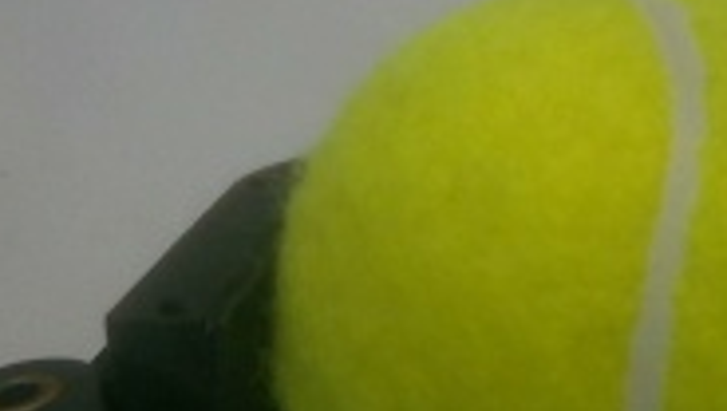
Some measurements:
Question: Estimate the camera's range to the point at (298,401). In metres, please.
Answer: Depth: 0.073 m.

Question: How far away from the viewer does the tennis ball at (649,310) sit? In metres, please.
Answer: Roughly 0.055 m from the viewpoint.

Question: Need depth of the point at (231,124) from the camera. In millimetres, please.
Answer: Its depth is about 229 mm.

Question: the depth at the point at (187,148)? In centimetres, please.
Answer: 22.6 cm, roughly.

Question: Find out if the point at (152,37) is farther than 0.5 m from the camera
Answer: No.

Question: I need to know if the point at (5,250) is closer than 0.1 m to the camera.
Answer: No.

